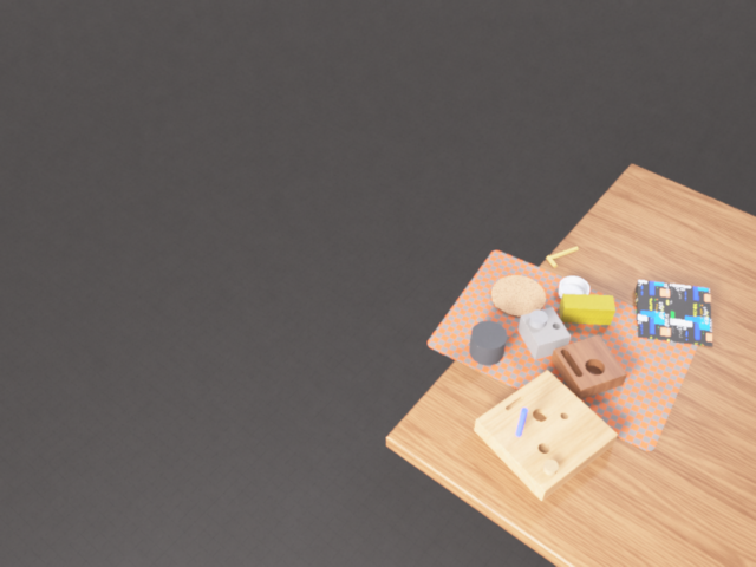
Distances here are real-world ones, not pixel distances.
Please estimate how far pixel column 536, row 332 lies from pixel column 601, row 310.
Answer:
12.2 cm
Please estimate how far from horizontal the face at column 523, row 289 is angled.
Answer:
0 deg
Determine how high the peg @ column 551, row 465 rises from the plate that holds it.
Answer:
1.1 cm
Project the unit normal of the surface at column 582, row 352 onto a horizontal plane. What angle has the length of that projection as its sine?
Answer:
0 deg
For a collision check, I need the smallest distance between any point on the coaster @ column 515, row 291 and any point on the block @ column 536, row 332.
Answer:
2.1 cm
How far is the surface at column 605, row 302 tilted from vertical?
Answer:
90 deg
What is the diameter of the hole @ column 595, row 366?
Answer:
3.1 cm
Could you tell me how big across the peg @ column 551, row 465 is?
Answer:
1.9 cm
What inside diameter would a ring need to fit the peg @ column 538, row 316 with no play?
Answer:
2.8 cm
